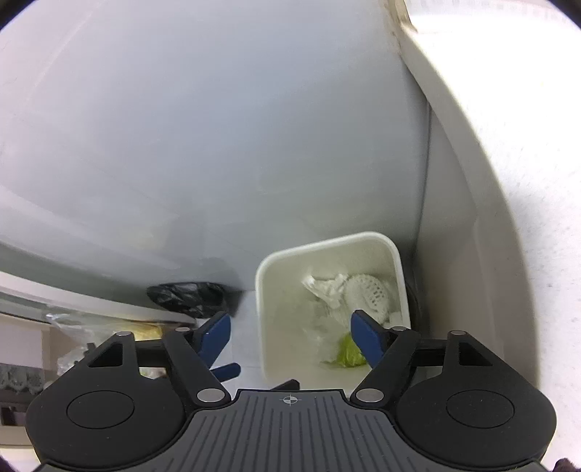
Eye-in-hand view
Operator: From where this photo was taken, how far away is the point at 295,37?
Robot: 5.1 in
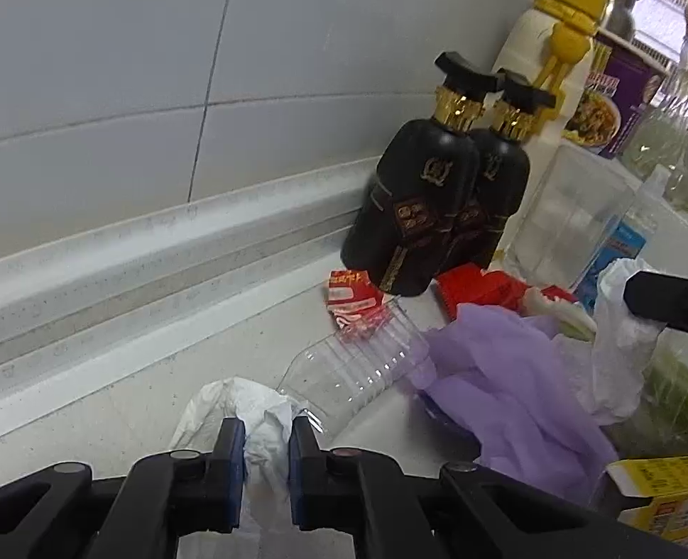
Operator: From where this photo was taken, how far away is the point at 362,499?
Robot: 3.1 in
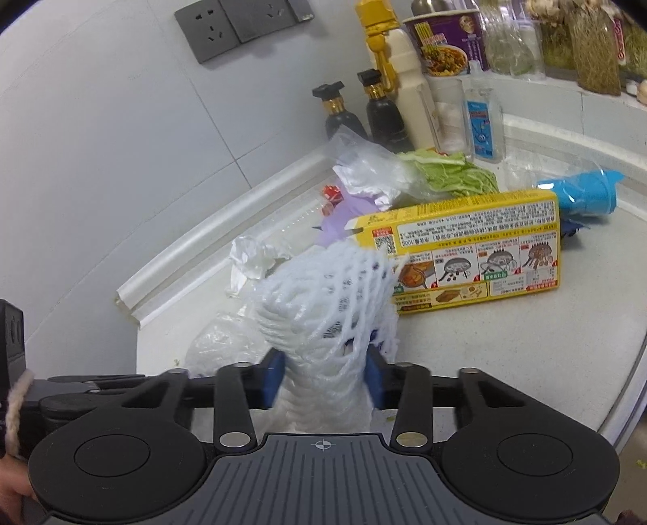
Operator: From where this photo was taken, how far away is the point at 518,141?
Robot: 12.6 in
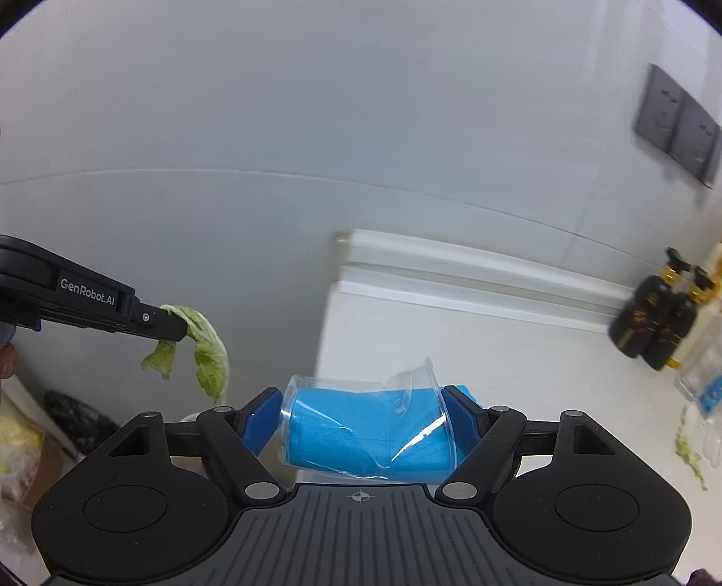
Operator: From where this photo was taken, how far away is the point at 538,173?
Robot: 11.4 in
